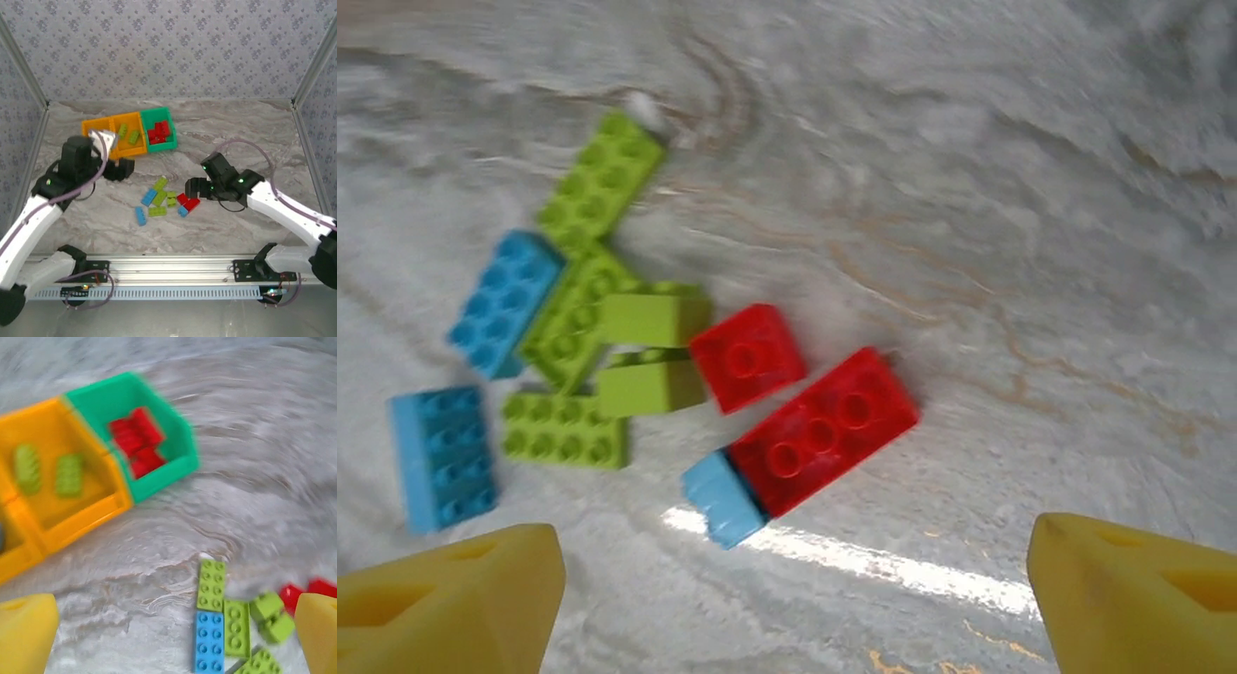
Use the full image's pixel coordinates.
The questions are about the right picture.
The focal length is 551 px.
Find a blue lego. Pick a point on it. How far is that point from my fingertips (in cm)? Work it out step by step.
Where the fingertips would meet: pixel (795, 545), depth ≈ 9.3 cm
Blue lego: pixel (720, 500), depth ≈ 19.6 cm
Ahead = object depth − fingertip depth = 19.6 − 9.3 = 10.3 cm
Right of the fingertips ≈ -2.6 cm
Down from the fingertips ≈ 2.3 cm
Distance = √(ahead² + right² + down²) = √(10.3² + (-2.6)² + 2.3²) = 10.9 cm
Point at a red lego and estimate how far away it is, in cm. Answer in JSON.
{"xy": [822, 428], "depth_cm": 19.6}
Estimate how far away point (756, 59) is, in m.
0.22
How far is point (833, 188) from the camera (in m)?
0.21
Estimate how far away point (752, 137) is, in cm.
22.3
